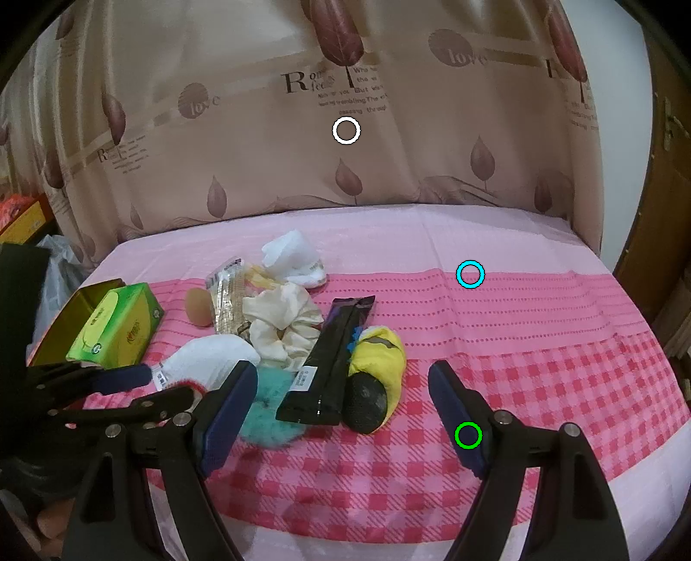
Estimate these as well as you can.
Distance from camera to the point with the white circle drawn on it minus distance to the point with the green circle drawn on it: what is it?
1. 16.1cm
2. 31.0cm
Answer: 2.
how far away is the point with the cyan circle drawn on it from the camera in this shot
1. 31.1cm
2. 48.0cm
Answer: 1.
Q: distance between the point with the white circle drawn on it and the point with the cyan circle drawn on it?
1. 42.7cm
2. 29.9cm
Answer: 2.
